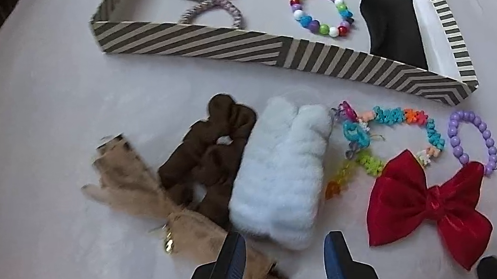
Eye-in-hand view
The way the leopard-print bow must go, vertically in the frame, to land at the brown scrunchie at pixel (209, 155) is up.
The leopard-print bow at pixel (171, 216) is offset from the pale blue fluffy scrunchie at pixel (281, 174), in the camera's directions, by 0.058 meters left, 0.023 meters down and 0.003 meters back.
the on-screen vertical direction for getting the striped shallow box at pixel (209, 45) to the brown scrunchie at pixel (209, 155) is down
